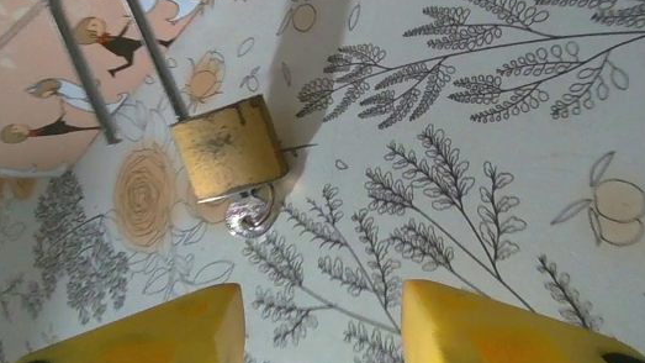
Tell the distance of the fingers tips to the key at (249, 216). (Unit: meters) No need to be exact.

0.06 meters

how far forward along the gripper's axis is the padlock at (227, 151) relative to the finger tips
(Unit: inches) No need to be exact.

2 inches

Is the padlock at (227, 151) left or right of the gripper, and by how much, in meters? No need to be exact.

0.03 meters left

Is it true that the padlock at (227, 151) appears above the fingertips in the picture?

yes

